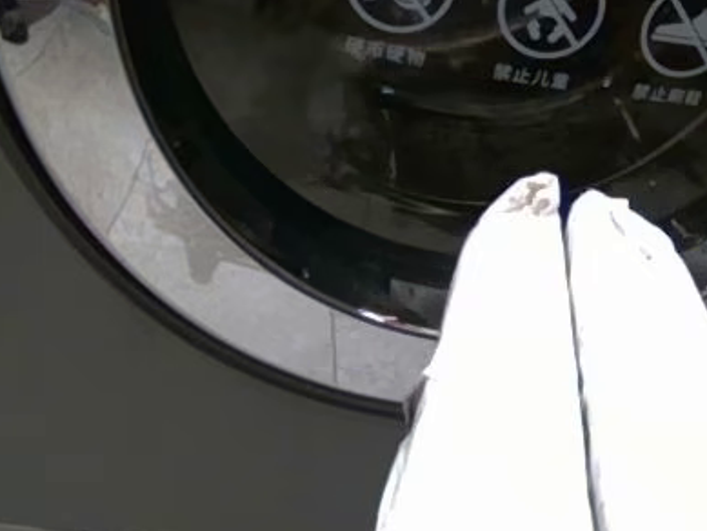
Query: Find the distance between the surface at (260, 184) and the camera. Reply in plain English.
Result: Looking through the camera, the surface at (260, 184) is about 0.637 m away.
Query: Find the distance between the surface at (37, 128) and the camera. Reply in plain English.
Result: Looking through the camera, the surface at (37, 128) is about 0.598 m away.
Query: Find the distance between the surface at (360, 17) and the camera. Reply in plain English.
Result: Looking through the camera, the surface at (360, 17) is about 0.583 m away.
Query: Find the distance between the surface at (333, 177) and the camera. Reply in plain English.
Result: Looking through the camera, the surface at (333, 177) is about 0.638 m away.
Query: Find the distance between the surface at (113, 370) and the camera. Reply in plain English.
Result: Looking through the camera, the surface at (113, 370) is about 0.703 m away.
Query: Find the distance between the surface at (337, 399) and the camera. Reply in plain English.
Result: Looking through the camera, the surface at (337, 399) is about 0.711 m away.
